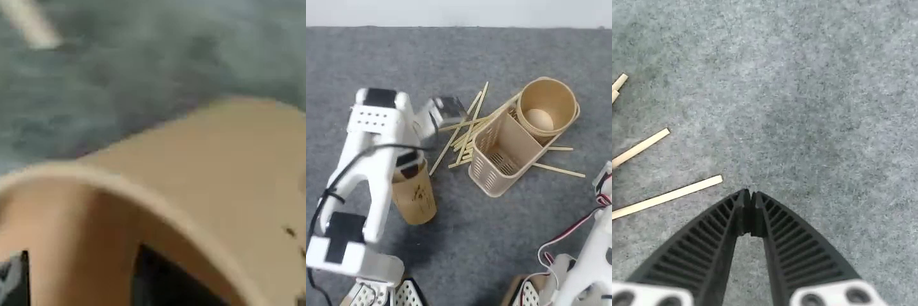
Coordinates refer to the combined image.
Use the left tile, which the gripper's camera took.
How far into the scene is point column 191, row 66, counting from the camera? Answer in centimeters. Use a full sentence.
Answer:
In this image, the depth of point column 191, row 66 is roughly 16.5 centimeters.
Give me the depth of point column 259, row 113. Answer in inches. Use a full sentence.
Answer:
The camera is separated from point column 259, row 113 by 6.6 inches.
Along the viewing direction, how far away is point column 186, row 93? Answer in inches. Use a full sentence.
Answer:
Point column 186, row 93 is at a depth of 6.6 inches.
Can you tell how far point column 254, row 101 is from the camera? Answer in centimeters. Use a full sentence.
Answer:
The depth of point column 254, row 101 is 17.3 centimeters.
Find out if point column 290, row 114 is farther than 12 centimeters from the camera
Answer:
yep
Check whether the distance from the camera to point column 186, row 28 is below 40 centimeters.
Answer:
yep
